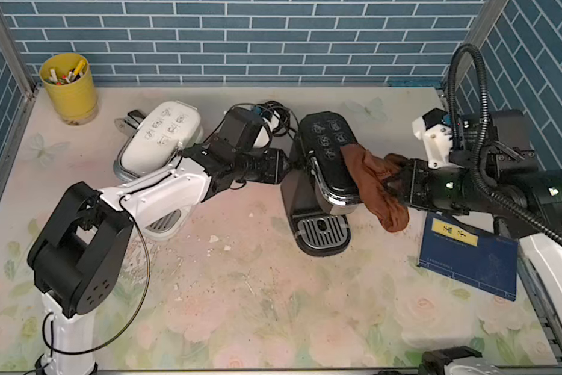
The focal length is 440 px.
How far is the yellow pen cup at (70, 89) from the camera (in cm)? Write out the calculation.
True size ≈ 18.4 cm
Edges: (60, 53), (80, 125)
Size in the image = √((80 - 60)² + (125 - 53)²) = 75 px
Depth = focal length × true size / size in the image = 440 × 18.4 / 75 = 107.9 cm
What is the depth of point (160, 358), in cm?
79.9
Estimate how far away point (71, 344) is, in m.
0.576
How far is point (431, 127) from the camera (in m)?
0.637
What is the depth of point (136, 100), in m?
1.211
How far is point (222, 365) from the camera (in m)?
0.793
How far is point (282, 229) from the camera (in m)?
0.958
